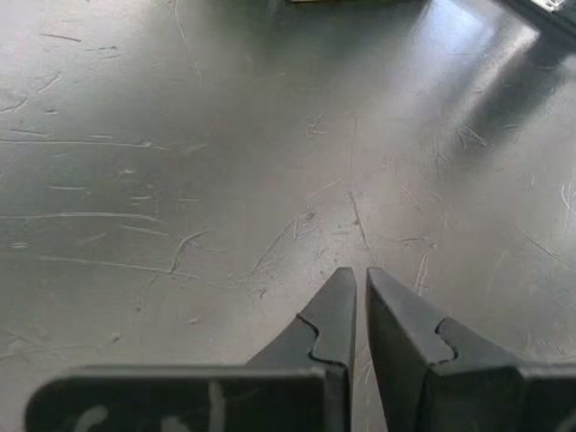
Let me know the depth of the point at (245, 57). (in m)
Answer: 0.228 m.
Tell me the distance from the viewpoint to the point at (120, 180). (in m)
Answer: 0.149 m.
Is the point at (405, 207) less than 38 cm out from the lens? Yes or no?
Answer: Yes.
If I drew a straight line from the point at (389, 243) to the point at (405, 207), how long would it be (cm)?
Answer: 2.8 cm.
